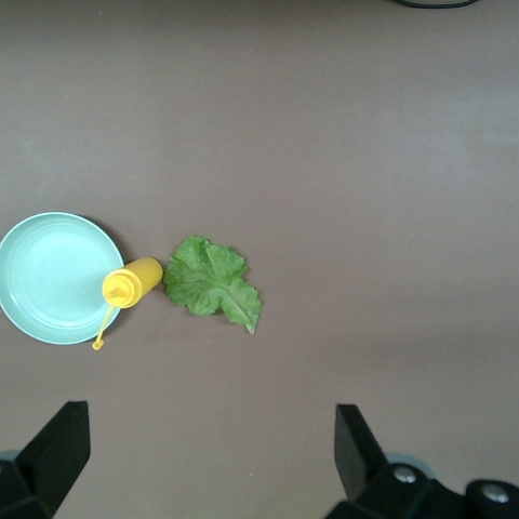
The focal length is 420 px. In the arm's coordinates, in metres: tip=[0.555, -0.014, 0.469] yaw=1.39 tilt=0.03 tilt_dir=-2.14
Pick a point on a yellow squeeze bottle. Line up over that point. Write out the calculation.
Yellow squeeze bottle: at (127, 283)
Spot straight below the gripper: (241, 269)
Offset right in the image ≈ -0.129 m
Offset up in the image ≈ 0.002 m
Image right, in the arm's axes = (cos(yaw), sin(yaw)) = (cos(1.39), sin(1.39)) = (0.180, 0.984)
Image up, in the arm's axes = (-sin(yaw), cos(yaw)) = (-0.984, 0.180)
Move = offset right * image right + offset up * image up = -0.129 * (0.180, 0.984) + 0.002 * (-0.984, 0.180) = (-0.025, -0.127) m
Target = tip + move = (0.555, -0.014) + (-0.025, -0.127) = (0.530, -0.141) m
Length of the move = sqrt((-0.025)^2 + (-0.127)^2) = 0.129 m
Already lined up (within 0.02 m)? 0.129 >= 0.02, so no
